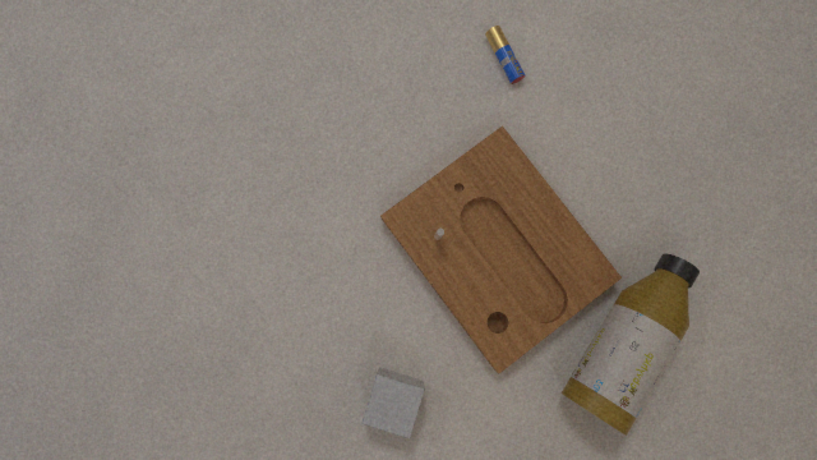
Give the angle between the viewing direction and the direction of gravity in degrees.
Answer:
6°
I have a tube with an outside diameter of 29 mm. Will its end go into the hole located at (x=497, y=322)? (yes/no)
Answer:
no
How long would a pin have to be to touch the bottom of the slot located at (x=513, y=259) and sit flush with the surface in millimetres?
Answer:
10 mm
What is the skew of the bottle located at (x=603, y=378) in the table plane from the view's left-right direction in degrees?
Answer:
57°
